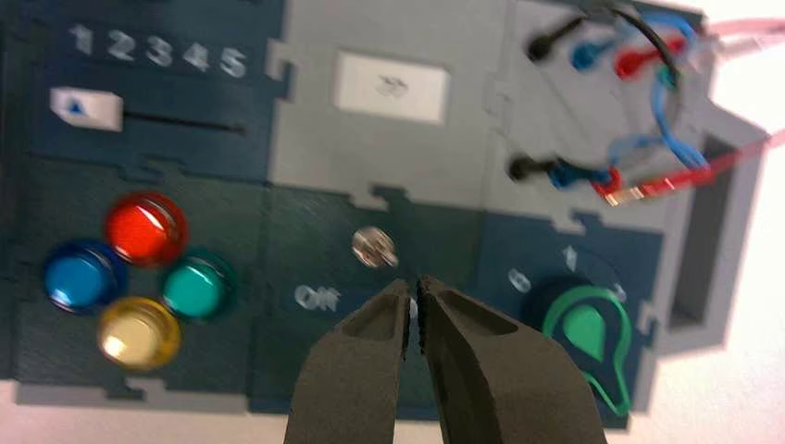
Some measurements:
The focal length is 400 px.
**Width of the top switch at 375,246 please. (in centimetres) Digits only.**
2.0

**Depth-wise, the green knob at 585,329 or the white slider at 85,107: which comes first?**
white slider

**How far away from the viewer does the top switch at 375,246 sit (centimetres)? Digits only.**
18.3

